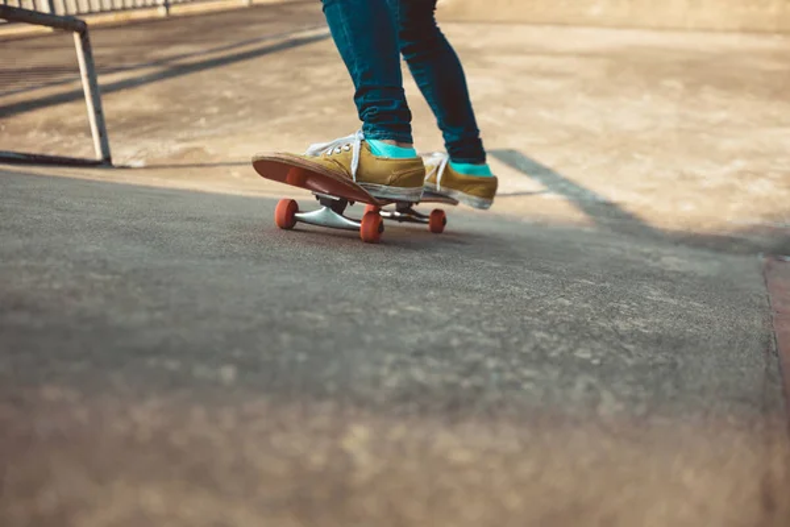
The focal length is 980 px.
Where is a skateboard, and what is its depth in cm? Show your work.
Location: (340, 200)
Edge pixels: (253, 166), (445, 224)
Apparent size = sqrt((445 - 253)^2 + (224 - 166)^2) = 201 px
Real size ≈ 33.1 cm
Distance = focal length * real size / apparent size = 980 * 33.1 / 201 = 161.4 cm
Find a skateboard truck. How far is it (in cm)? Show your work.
Location: (329, 218)
Edge pixels: (277, 208), (383, 225)
Apparent size = sqrt((383 - 277)^2 + (225 - 208)^2) = 107 px
Real size ≈ 18.4 cm
Distance = focal length * real size / apparent size = 980 * 18.4 / 107 = 168.5 cm
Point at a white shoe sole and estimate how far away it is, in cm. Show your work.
Location: (461, 196)
Edge pixels: (424, 186), (490, 206)
Apparent size = sqrt((490 - 424)^2 + (206 - 186)^2) = 69 px
Real size ≈ 13.4 cm
Distance = focal length * real size / apparent size = 980 * 13.4 / 69 = 190.3 cm
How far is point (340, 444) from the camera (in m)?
0.91
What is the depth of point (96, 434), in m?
0.88
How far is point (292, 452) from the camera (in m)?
0.89
